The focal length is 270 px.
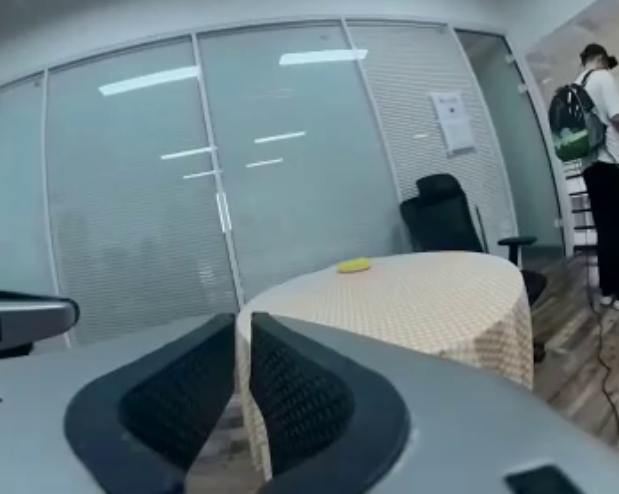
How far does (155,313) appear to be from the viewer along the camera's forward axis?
1.393m

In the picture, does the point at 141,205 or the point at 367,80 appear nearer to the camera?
the point at 141,205

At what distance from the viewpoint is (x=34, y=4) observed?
2.689 feet

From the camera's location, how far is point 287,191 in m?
1.554

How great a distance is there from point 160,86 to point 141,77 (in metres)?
0.159

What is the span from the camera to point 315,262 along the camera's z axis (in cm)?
163.7

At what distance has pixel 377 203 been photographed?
1725mm

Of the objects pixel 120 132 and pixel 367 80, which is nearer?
pixel 120 132

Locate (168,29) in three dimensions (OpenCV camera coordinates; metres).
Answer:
(-0.889, -1.434, 1.232)

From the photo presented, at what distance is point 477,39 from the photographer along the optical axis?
2.029 m

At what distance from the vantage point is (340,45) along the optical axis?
158.8 cm

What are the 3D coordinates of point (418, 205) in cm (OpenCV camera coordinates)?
(67.3, -23.4, 164.9)

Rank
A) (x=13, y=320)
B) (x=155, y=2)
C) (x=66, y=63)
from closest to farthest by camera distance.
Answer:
(x=13, y=320)
(x=66, y=63)
(x=155, y=2)

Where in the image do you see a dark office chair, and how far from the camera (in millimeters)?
(450, 214), 1693 millimeters

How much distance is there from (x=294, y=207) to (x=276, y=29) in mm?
1248

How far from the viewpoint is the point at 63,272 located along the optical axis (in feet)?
3.975

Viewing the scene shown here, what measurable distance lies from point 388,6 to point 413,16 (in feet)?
0.757

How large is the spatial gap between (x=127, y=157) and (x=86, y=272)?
0.746 meters
